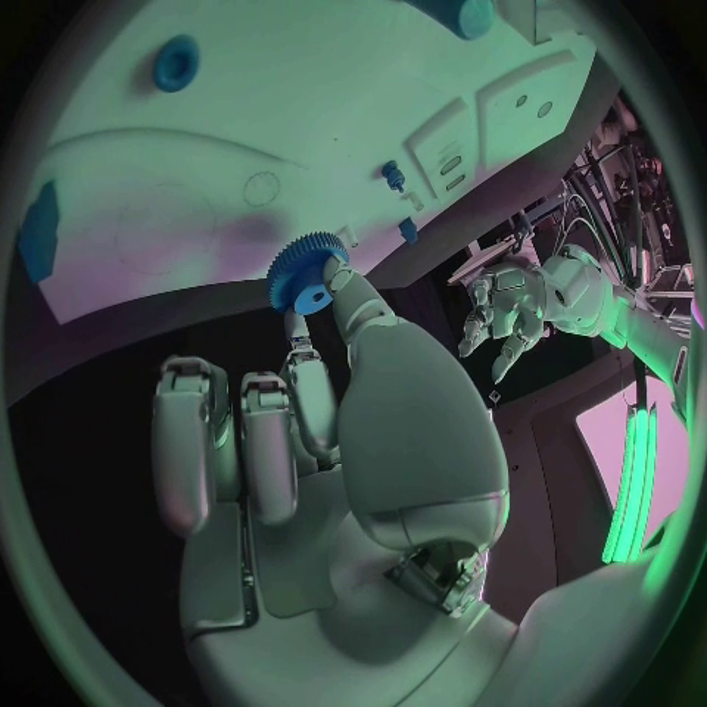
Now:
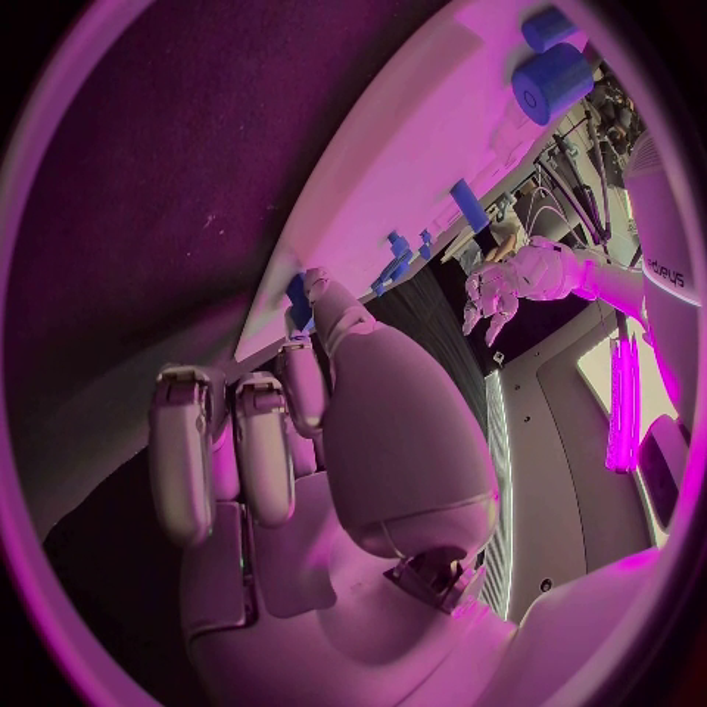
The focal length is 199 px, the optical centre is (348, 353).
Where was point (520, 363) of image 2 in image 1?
[516, 407]
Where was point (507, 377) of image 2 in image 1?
[500, 419]
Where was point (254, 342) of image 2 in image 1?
[73, 296]
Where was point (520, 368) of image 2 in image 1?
[515, 413]
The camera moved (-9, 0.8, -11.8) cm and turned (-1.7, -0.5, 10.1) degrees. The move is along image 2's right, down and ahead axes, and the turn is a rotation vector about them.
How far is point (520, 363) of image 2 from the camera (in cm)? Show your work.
Same point in image 1: (516, 407)
Lens distortion: too large to triangulate
Depth ≈ 227.4 cm
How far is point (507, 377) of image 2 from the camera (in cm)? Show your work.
Same point in image 1: (500, 419)
Lens distortion: too large to triangulate
Depth ≈ 231.6 cm
